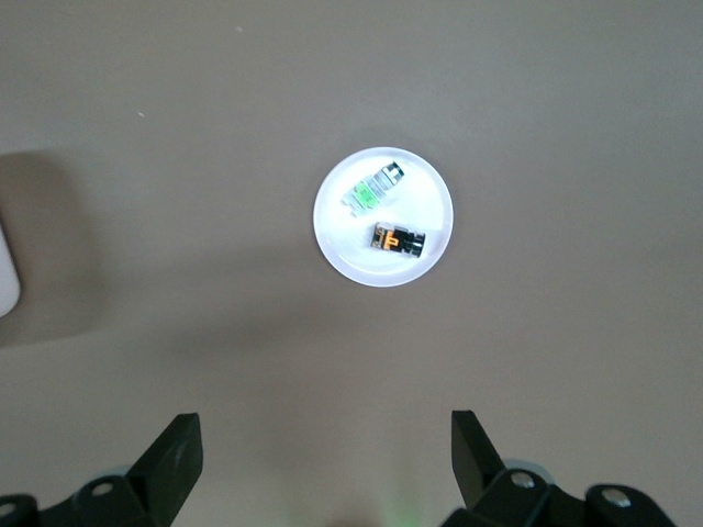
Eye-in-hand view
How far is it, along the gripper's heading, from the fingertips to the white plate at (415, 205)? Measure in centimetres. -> 42.3
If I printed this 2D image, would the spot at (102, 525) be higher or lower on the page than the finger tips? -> lower
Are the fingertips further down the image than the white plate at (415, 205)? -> yes
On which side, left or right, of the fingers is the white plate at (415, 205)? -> right
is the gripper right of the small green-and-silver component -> no
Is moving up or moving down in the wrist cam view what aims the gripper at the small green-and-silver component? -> up
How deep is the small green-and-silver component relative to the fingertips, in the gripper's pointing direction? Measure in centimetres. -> 39.4
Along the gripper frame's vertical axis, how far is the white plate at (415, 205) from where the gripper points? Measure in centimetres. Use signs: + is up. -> 9.1
